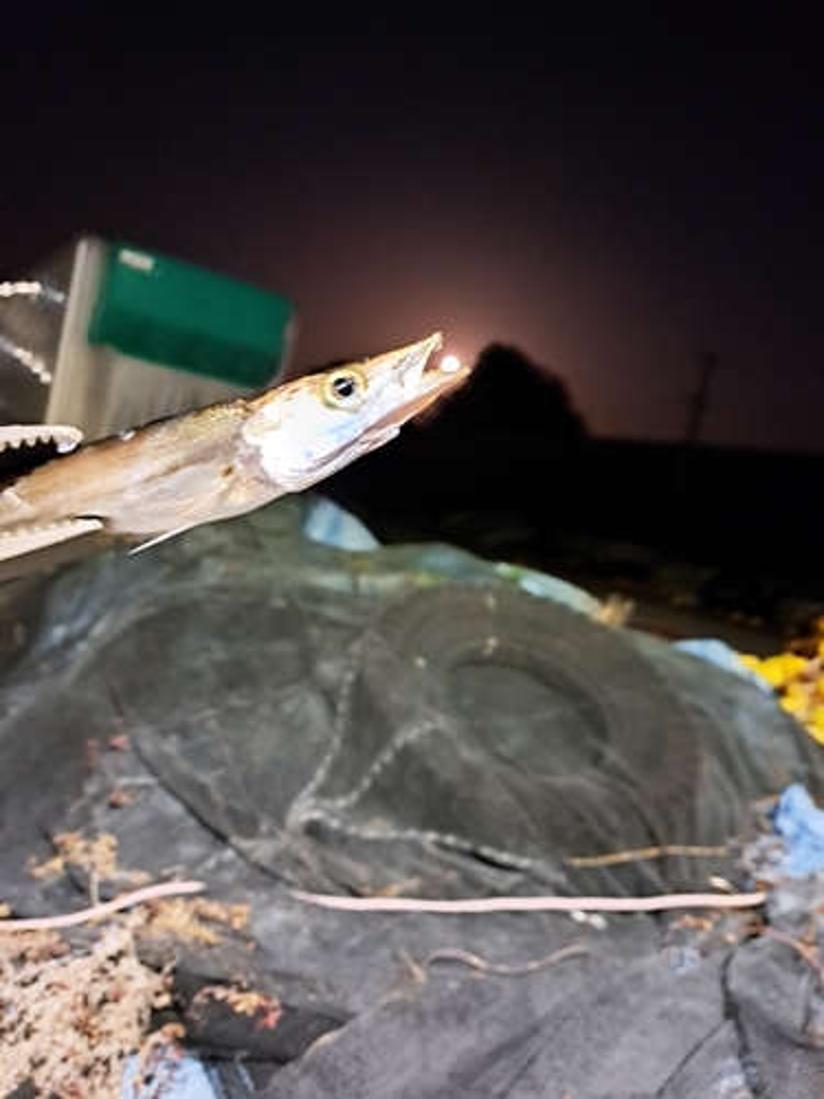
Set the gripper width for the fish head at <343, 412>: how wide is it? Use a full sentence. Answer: To grasp the fish head at <343, 412>, the gripper must open about 36 mm.
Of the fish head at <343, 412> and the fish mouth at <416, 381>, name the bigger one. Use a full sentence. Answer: Between the fish head at <343, 412> and the fish mouth at <416, 381>, the physically larger object is the fish head.
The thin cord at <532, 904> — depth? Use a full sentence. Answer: In camera coordinates, the thin cord at <532, 904> has a depth of 1505 mm.
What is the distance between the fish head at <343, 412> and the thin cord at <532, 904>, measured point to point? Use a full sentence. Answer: The 3D distance between the fish head at <343, 412> and the thin cord at <532, 904> comes to 1073 mm.
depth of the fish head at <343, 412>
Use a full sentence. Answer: The camera is separated from the fish head at <343, 412> by 543 mm.
